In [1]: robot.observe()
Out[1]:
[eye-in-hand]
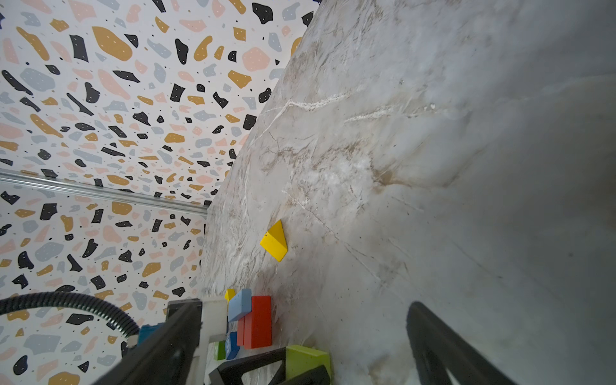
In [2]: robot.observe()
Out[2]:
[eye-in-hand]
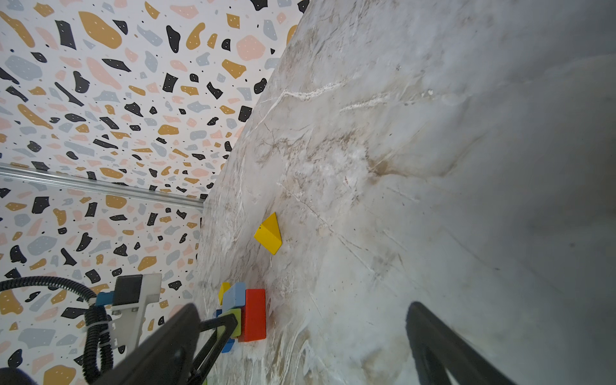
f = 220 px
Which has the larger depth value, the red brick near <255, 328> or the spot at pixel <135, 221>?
The spot at pixel <135, 221>
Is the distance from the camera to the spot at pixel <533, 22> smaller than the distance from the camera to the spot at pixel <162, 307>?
Yes
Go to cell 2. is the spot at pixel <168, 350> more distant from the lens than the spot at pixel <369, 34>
No
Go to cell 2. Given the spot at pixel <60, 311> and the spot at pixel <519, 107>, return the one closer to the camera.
The spot at pixel <519, 107>
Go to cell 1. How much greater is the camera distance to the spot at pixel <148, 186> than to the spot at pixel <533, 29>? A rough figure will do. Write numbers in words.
Seventy-one centimetres
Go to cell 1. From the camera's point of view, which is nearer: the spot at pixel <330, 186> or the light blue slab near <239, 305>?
The spot at pixel <330, 186>
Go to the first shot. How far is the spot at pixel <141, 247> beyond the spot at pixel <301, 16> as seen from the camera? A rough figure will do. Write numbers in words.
Thirty-eight centimetres
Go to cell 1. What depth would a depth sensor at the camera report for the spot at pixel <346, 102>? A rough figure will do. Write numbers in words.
Twenty-seven centimetres
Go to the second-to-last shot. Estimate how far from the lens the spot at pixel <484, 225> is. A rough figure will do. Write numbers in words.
Thirteen centimetres
